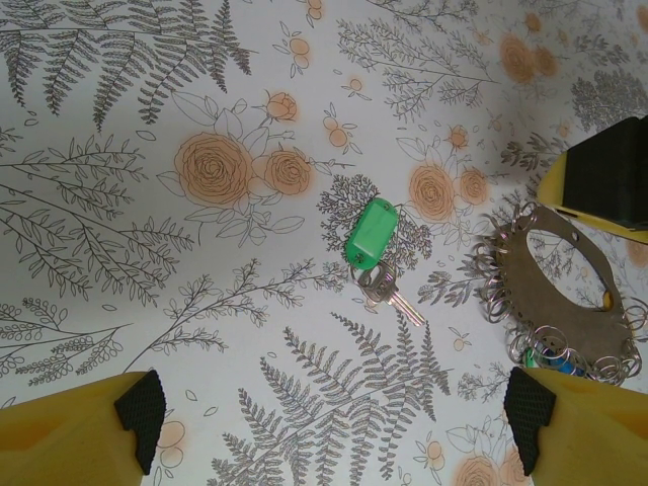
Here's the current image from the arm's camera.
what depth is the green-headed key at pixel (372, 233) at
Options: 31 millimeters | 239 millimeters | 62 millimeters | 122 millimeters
239 millimeters
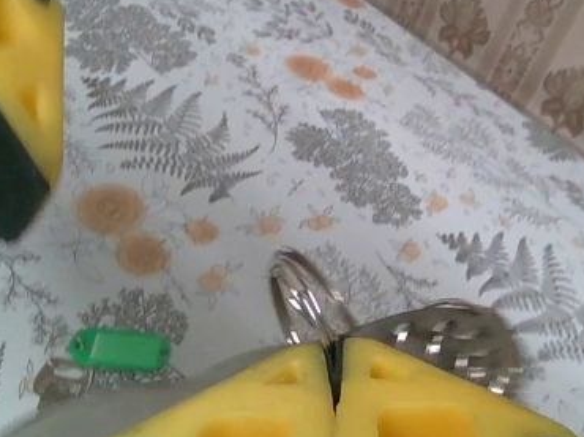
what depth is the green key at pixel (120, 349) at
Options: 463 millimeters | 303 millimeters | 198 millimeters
303 millimeters
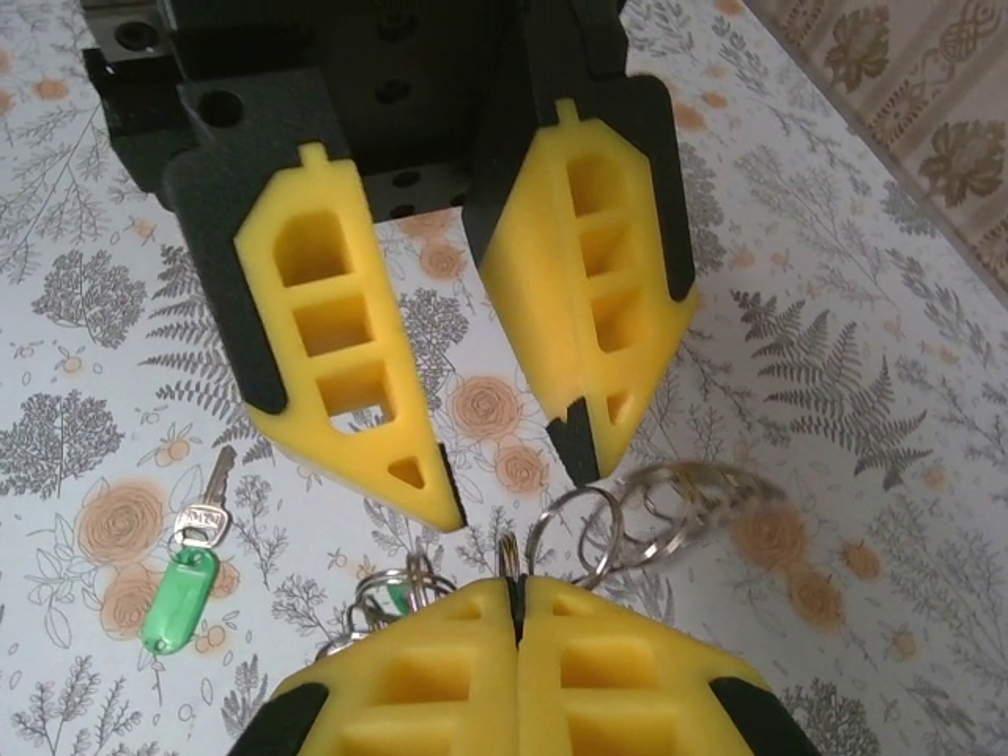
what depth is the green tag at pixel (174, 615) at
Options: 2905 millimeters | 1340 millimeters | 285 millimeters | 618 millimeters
285 millimeters
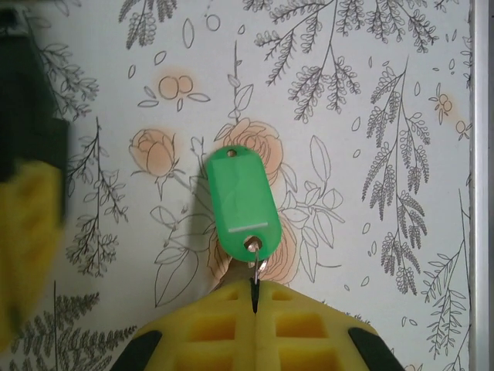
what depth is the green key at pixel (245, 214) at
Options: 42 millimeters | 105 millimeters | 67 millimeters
105 millimeters
